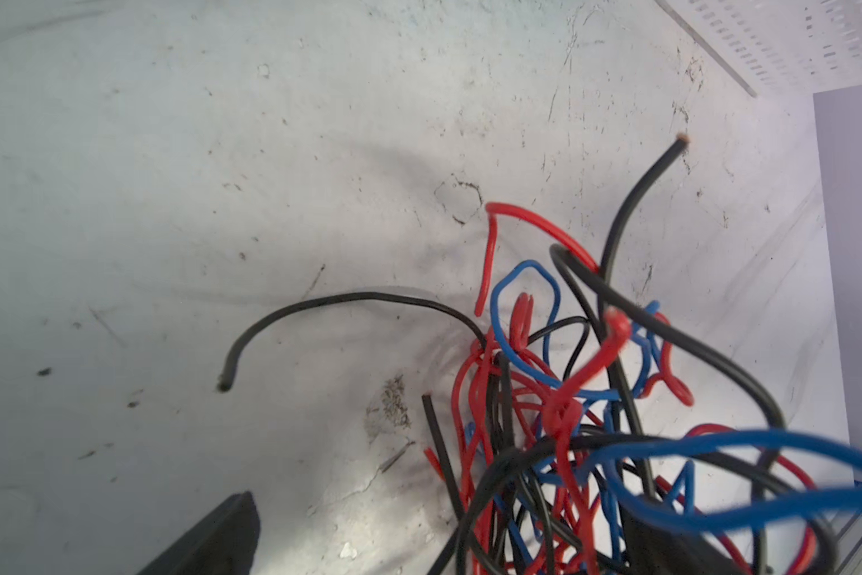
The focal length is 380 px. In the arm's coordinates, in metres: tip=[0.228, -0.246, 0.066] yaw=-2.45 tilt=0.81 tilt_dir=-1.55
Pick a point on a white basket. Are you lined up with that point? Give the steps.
White basket: pixel (800, 32)
Going straight down, the gripper lands at: (368, 474)
Error right in the image ≈ 0.287 m
Error up in the image ≈ 0.249 m
Image right, in the arm's axes = (cos(yaw), sin(yaw)) = (cos(-2.45), sin(-2.45)) = (-0.770, -0.638)
Image up, in the arm's axes = (-sin(yaw), cos(yaw)) = (0.638, -0.770)
Move = error right × image right + error up × image up = 0.287 × (-0.770, -0.638) + 0.249 × (0.638, -0.770) = (-0.062, -0.375) m
Target = tip + move = (0.228, -0.246) + (-0.062, -0.375) = (0.166, -0.621) m
Length of the move = √((-0.062)² + (-0.375)²) = 0.380 m
Lined up (within 0.02 m)? 0.380 ≥ 0.02, so no
